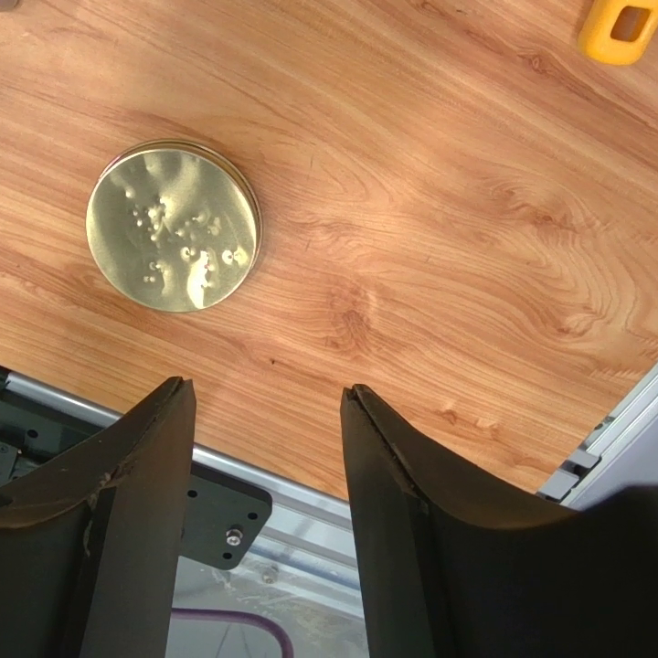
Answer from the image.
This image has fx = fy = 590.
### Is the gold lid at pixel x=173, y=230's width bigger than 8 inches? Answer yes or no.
No

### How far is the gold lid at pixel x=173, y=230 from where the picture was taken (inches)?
11.0

